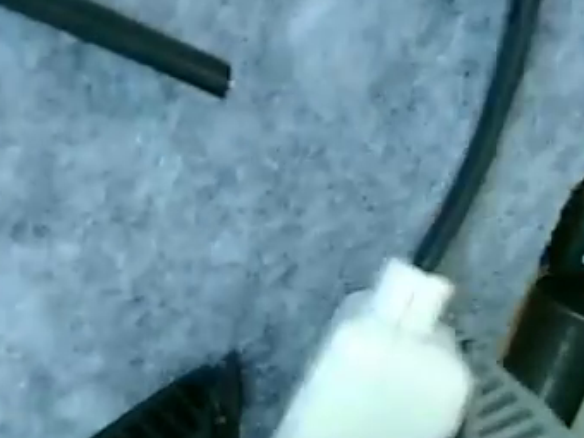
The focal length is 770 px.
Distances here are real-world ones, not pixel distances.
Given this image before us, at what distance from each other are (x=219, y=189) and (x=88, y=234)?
0.017m

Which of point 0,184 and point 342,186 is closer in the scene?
point 0,184

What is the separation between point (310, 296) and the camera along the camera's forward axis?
114 mm

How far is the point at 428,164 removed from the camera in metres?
0.113

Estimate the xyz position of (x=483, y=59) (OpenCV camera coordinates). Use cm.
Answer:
(2.6, -2.2, 11.0)

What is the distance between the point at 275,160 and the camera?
0.102m

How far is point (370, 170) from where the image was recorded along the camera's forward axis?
10.9 cm

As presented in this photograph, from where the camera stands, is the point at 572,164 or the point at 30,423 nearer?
the point at 30,423

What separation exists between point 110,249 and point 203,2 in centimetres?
3.2

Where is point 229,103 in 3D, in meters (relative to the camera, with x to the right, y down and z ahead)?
(-0.008, -0.014, 0.096)

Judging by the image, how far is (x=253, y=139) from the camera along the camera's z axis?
9.9 cm

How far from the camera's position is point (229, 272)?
4.17 inches

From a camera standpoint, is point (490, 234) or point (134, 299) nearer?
point (134, 299)

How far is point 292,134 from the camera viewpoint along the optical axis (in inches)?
3.99

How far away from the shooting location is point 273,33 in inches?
3.72

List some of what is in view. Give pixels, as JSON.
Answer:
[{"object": "black cord", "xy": [500, 64]}]

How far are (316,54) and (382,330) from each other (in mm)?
36

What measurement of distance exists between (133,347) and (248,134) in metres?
0.033
